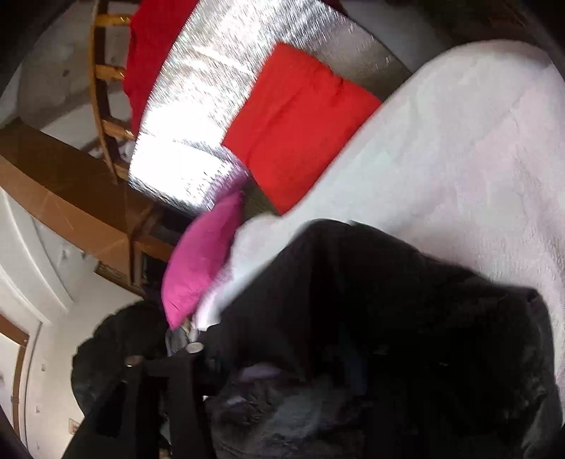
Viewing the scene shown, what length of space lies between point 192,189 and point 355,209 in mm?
765

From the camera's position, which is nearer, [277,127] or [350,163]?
[350,163]

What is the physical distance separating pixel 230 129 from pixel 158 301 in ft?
2.426

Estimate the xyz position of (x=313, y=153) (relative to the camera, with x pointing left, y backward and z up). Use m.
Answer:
(-0.064, -0.473, 0.220)

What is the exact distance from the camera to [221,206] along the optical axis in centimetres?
66.7

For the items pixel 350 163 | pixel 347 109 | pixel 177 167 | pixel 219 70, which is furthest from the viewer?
pixel 177 167

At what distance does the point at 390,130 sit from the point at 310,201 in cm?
20.8

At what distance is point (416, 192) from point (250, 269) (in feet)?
1.190

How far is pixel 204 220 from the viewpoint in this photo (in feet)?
2.057

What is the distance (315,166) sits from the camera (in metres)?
0.478

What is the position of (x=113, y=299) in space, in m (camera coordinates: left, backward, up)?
(3.443, -3.226, -1.045)

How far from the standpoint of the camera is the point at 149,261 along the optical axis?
0.850m

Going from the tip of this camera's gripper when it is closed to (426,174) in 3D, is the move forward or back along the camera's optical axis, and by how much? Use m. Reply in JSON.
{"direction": "forward", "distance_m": 0.058}

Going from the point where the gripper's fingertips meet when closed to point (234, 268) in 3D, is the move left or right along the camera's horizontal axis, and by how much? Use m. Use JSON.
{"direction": "left", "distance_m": 0.123}

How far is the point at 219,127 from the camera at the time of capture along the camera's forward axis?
64.5 cm

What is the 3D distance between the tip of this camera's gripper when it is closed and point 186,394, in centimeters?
8.3

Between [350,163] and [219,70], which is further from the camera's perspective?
[219,70]

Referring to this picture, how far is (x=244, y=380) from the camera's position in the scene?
75 mm

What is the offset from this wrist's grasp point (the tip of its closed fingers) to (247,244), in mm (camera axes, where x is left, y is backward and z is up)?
(95, -390, 43)

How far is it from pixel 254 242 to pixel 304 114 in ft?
1.115

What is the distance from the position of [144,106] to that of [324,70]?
632 millimetres

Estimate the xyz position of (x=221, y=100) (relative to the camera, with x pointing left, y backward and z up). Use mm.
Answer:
(213, -568, 482)

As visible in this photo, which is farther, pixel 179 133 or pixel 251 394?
pixel 179 133

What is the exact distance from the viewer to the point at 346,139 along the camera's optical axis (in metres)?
0.421

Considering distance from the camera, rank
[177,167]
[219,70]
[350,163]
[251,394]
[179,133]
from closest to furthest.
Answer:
1. [251,394]
2. [350,163]
3. [219,70]
4. [179,133]
5. [177,167]

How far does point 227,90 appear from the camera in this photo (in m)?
0.542

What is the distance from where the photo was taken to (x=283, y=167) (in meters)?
0.535
